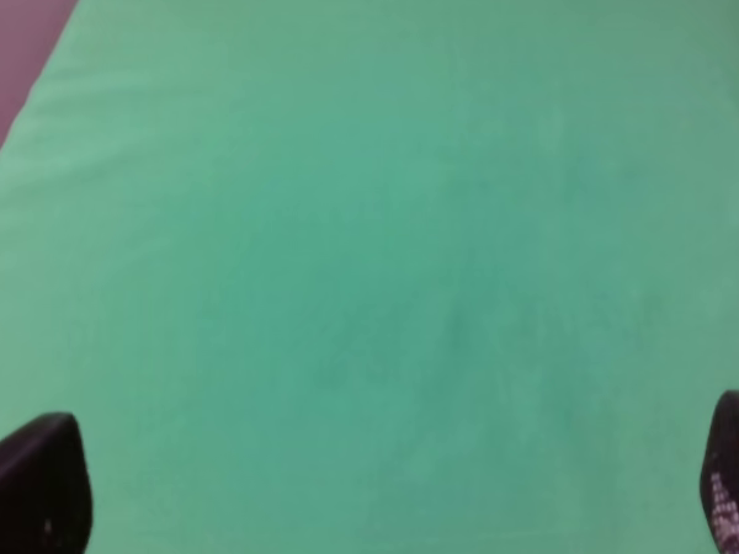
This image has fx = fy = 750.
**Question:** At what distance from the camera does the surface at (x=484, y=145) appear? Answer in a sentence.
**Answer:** In camera coordinates, the surface at (x=484, y=145) has a depth of 17.8 inches.

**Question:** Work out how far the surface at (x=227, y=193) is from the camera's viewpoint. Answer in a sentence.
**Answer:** Measured from the camera, the surface at (x=227, y=193) is 16.6 inches away.

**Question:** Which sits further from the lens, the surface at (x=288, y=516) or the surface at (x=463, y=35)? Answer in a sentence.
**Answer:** Checking the surface at (x=463, y=35) against the surface at (x=288, y=516), the farther from the camera turns out to be the surface at (x=463, y=35).

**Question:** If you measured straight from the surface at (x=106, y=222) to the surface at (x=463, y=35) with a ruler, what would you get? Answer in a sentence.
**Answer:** The estimated distance from the surface at (x=463, y=35) to the surface at (x=106, y=222) is 10.2 inches.

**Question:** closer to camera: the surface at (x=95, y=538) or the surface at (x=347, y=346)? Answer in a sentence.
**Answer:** The surface at (x=95, y=538) and the surface at (x=347, y=346) differ in depth, and the closer of them is the surface at (x=95, y=538).

